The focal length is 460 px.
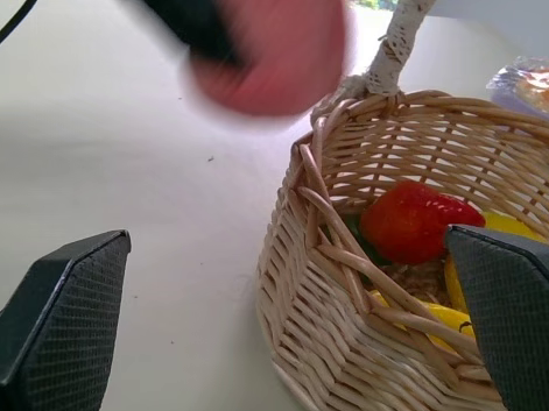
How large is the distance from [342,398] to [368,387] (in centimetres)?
1.9

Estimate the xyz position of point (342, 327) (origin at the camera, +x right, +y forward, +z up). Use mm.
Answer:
(25, 173, -46)

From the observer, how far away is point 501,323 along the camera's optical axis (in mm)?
83

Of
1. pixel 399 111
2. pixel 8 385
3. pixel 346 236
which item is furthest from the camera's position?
pixel 399 111

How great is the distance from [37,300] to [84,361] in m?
0.014

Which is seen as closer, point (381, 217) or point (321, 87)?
point (321, 87)

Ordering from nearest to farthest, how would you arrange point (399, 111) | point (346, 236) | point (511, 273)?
point (511, 273) → point (346, 236) → point (399, 111)

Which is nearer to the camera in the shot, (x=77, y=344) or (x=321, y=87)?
(x=77, y=344)

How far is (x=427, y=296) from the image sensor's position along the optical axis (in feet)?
0.924

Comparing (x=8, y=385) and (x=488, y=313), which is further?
(x=488, y=313)

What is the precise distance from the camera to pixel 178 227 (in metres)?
0.286

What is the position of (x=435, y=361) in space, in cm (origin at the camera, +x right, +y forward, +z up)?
(5.3, 15.2, -5.1)

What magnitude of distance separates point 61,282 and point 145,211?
23.0 cm

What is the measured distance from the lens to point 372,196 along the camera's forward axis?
0.308 meters

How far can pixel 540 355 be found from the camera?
7.2 centimetres

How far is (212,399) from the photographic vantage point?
206mm

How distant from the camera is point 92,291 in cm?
7.7

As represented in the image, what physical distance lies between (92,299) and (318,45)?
0.403 ft

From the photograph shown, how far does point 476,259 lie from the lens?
3.67 inches

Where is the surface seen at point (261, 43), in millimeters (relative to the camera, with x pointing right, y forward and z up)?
(-4, 157, 55)

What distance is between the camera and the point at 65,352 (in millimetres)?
65

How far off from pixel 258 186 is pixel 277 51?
0.587ft

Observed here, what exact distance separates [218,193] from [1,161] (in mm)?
149
